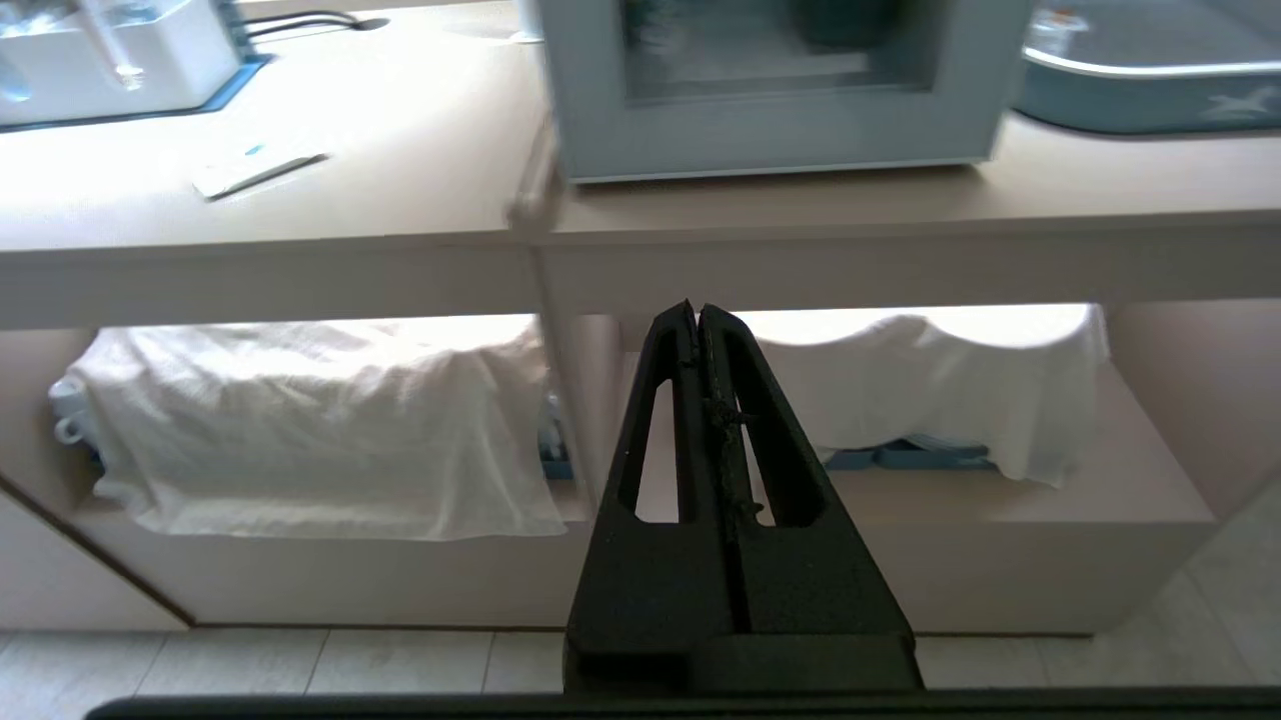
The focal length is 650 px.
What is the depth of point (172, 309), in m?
0.66
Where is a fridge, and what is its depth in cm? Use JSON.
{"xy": [780, 89], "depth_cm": 54.3}
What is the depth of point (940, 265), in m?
0.58
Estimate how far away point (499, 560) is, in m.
1.03
